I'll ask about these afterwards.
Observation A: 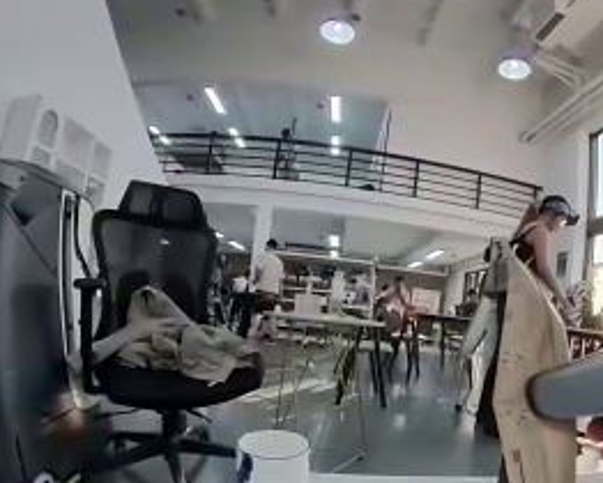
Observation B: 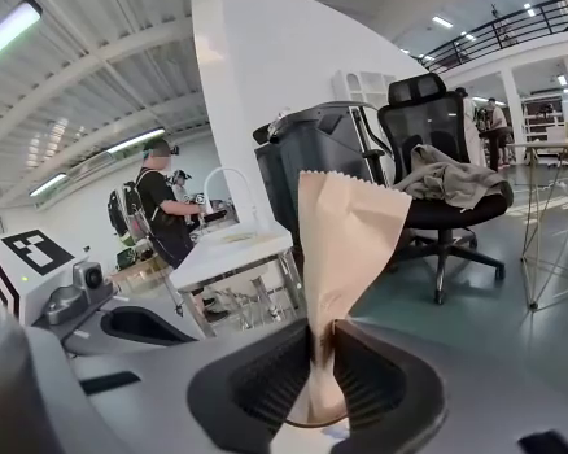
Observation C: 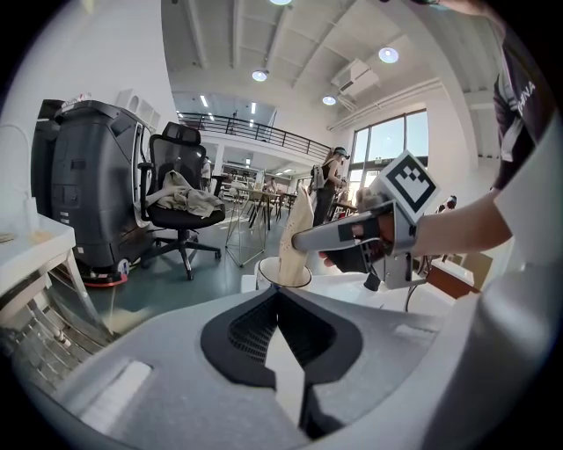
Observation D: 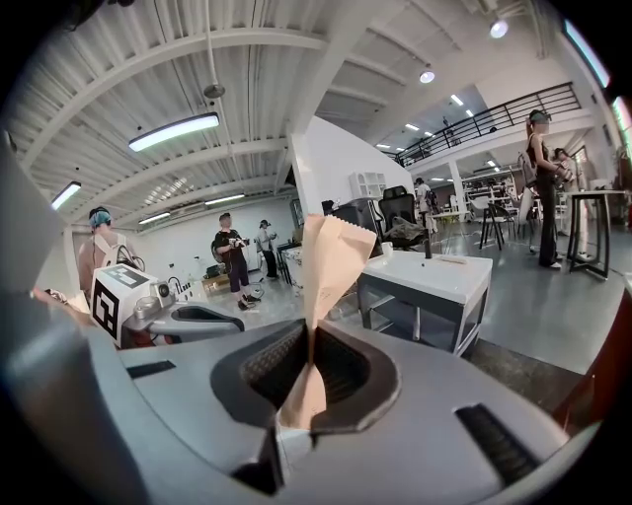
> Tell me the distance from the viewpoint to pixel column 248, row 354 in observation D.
0.07 meters
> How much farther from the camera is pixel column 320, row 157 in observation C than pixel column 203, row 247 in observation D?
1.61 meters
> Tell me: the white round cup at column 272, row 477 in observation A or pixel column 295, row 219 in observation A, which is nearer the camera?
the white round cup at column 272, row 477 in observation A
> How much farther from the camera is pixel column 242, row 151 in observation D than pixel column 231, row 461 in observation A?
0.85 meters
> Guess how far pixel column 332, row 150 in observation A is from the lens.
7.27 meters
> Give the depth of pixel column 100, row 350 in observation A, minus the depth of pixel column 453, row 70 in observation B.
-1.96 meters
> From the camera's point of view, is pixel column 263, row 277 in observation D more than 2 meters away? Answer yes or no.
yes
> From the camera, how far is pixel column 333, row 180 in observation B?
0.09 meters
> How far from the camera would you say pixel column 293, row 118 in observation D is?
1.80 meters
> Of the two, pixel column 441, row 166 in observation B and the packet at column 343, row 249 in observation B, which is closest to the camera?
the packet at column 343, row 249 in observation B
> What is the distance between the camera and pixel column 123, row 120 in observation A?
3.54 meters
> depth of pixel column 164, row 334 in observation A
1.23 meters
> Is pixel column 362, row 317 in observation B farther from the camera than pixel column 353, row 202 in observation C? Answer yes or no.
no
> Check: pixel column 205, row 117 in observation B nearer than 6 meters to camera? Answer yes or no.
yes
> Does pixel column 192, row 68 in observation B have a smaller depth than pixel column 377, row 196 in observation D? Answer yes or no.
yes
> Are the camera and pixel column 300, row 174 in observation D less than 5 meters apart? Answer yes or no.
yes
